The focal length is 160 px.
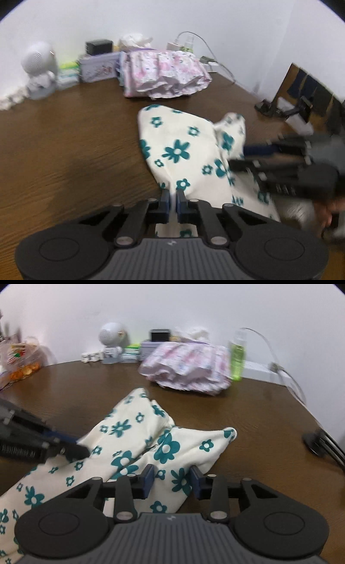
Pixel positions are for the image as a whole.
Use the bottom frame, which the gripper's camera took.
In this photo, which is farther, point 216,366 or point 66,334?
point 66,334

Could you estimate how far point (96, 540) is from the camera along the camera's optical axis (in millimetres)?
39

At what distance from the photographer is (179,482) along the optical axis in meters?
0.149

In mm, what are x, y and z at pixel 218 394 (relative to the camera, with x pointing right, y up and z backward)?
(90, 74, -308)

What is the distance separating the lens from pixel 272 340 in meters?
0.366

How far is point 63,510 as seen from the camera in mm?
50

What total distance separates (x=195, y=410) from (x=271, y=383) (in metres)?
0.280

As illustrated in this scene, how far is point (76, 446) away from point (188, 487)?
0.140 m

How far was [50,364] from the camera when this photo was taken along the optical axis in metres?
0.555

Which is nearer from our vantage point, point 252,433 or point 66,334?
point 252,433

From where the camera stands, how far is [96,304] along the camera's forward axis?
1.225 feet

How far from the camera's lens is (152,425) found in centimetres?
19.6

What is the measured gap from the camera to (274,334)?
352 mm

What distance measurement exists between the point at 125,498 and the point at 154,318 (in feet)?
1.646

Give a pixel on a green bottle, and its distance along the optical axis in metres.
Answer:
[237, 355], 0.325 metres

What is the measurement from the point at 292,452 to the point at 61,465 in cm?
33.3

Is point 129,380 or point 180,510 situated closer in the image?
point 180,510

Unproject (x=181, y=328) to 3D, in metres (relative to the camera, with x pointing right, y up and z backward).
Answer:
(0.024, 0.308, -0.412)
